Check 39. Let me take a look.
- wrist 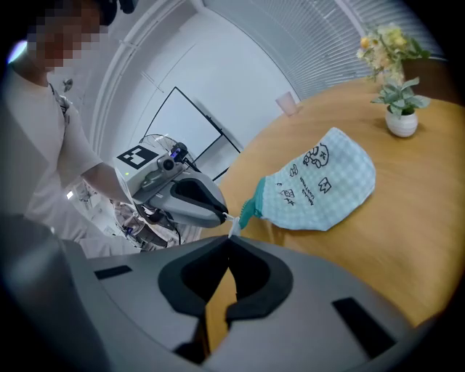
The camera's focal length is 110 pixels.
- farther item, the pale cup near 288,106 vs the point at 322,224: pale cup near 288,106
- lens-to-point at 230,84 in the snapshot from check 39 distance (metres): 1.245
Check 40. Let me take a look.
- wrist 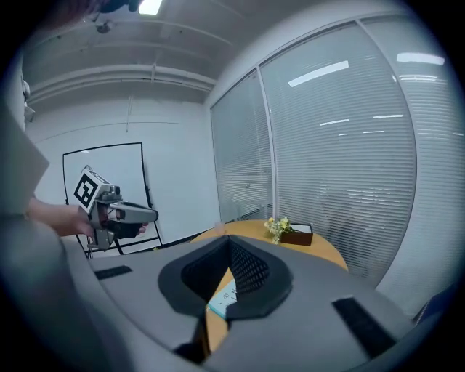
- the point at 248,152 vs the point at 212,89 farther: point at 212,89
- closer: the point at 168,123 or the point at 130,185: point at 130,185
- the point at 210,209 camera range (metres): 2.104
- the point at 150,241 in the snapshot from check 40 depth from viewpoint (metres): 1.478
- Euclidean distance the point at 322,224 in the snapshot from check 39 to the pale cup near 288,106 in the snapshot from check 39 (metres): 0.529
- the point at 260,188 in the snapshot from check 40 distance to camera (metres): 1.209
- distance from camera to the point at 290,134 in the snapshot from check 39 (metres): 0.331
